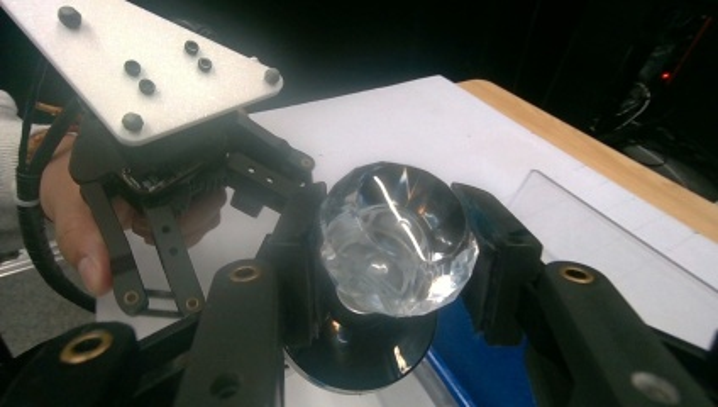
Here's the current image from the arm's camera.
How far apart, point to point, are the point at (662, 21) and the point at (671, 155)?
(A) 0.96 m
(B) 0.58 m
B
How far apart, point to point, are the point at (593, 131) and the point at (644, 289)?
(A) 1.69 m
(B) 3.33 m
A
How far apart, point to point, are the point at (627, 60) and the point at (314, 112)?
(A) 1.59 m
(B) 0.90 m
(C) 2.81 m
A
Camera-to-point at (581, 112) range?
(A) 1.44 m
(B) 2.62 m
A
Along the viewing direction, how far away is the point at (593, 131)?
(A) 7.12 m
(B) 1.61 m
(C) 2.65 m
(D) 4.34 m
B
how far away is the point at (314, 112) from the camera in this shot
(A) 1.03 m
(B) 0.49 m
(C) 0.24 m
B
closest to cam between the point at (662, 21) and the point at (644, 289)?
(A) the point at (644, 289)
(B) the point at (662, 21)
A
Range to the point at (627, 60)?
(A) 1.48 m
(B) 0.98 m
A
